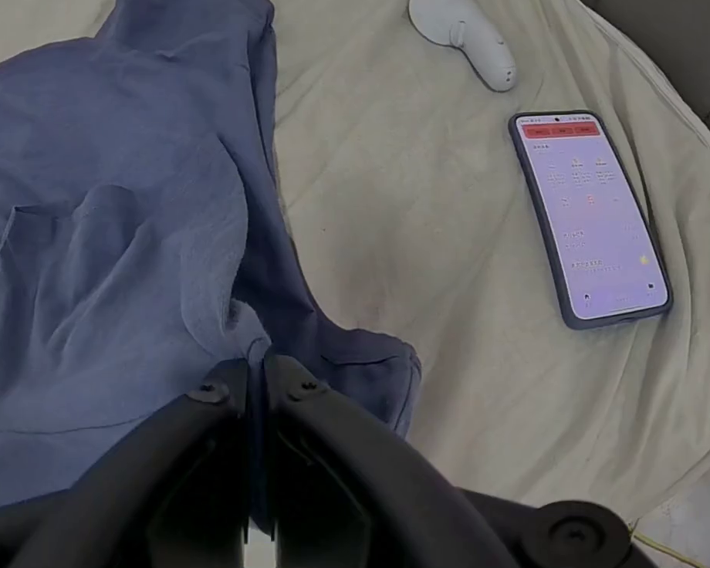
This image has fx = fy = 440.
Q: Could you estimate how far the surface at column 272, row 56 is from the camera, in millimetres? Answer in JSON.
A: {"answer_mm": 315}
Q: depth check: the surface at column 2, row 363 beyond the surface at column 27, row 104? Answer in JSON.
A: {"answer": false}
Q: Which one's nearer, the surface at column 107, row 35 or the surface at column 396, row 376? Answer in JSON.
A: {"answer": "surface at column 396, row 376"}
